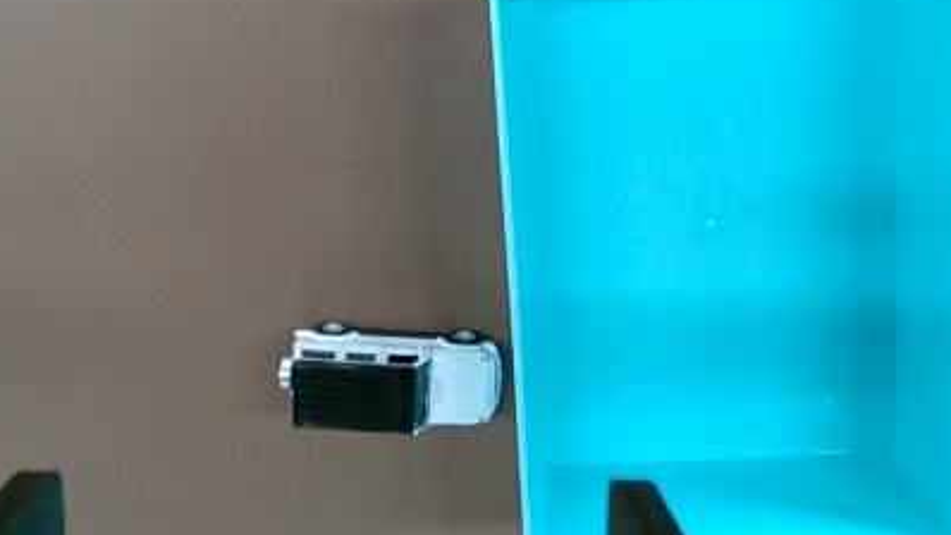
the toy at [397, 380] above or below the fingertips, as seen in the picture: Above
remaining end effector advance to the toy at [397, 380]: 0.353 meters
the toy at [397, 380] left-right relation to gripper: Right
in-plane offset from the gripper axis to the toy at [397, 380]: Right by 0.010 meters; down by 0.108 meters
